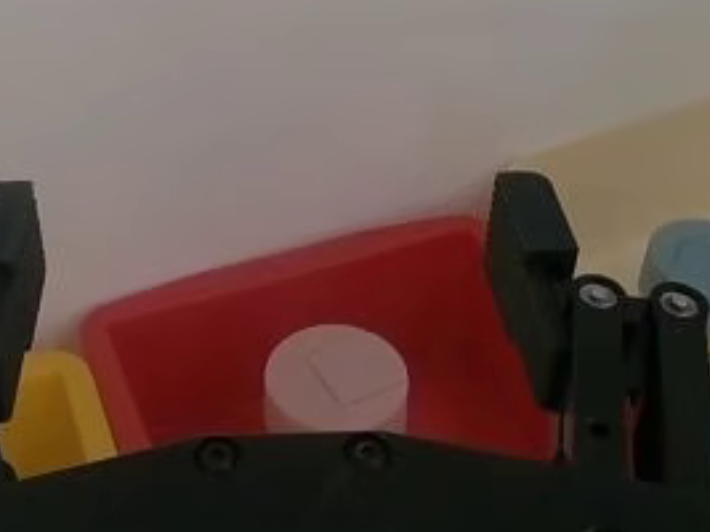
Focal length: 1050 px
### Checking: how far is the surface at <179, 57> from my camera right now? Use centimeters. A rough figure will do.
37 centimeters

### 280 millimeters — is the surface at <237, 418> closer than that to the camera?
Nope

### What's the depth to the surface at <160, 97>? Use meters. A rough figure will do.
0.38 meters

